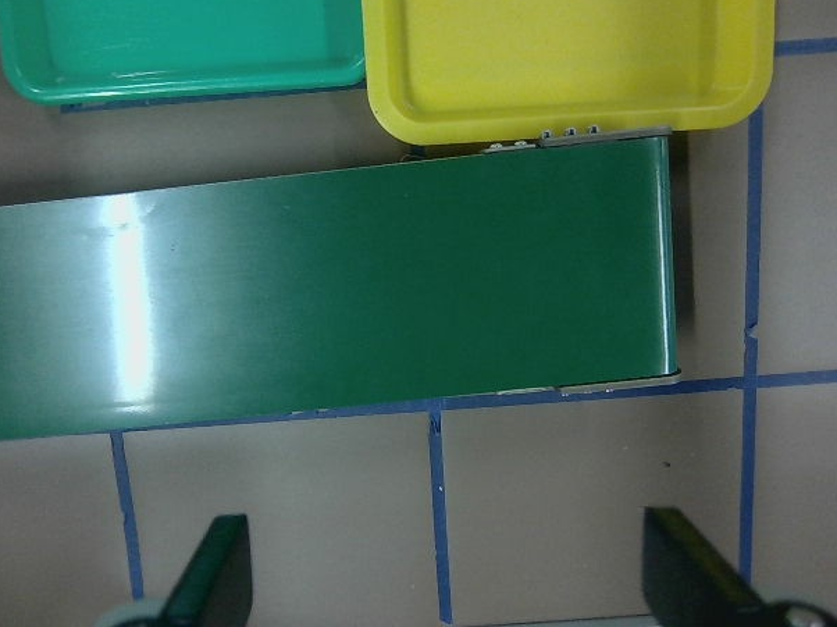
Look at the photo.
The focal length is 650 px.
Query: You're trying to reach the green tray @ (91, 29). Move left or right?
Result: Left.
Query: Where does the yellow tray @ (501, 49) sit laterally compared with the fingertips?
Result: Right 61 mm.
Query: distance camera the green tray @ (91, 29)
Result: About 446 mm.
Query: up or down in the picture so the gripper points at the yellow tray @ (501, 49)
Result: Up.
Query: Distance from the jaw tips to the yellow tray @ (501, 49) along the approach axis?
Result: About 311 mm.
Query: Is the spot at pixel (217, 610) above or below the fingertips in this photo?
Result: Below.
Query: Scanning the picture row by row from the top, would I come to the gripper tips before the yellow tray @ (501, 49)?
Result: No.
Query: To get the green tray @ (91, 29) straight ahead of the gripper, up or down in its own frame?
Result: Up.
